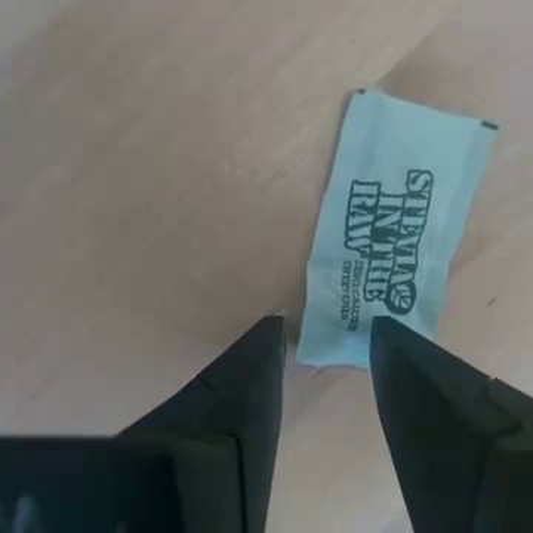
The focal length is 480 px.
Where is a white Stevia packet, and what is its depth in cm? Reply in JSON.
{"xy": [412, 154], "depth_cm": 10.1}
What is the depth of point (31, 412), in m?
0.096
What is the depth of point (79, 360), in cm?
9.6
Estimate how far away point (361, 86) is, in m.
0.095
